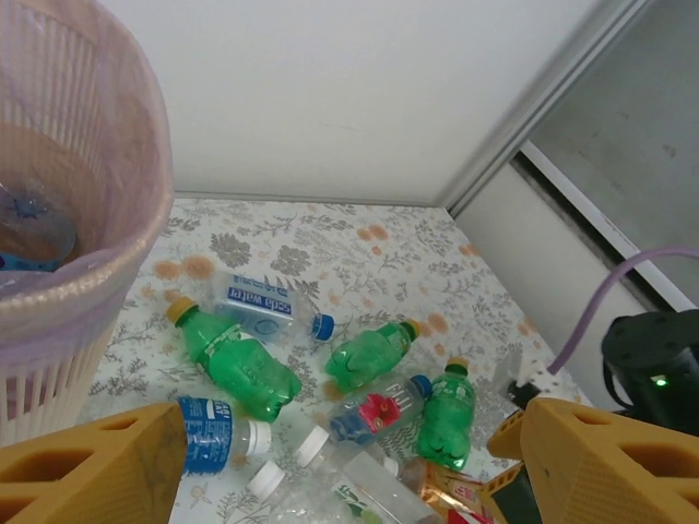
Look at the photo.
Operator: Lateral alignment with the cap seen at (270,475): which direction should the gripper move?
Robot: left
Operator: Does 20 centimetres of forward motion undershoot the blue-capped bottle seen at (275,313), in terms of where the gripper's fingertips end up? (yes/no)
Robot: yes
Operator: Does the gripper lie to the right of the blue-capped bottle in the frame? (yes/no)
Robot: yes
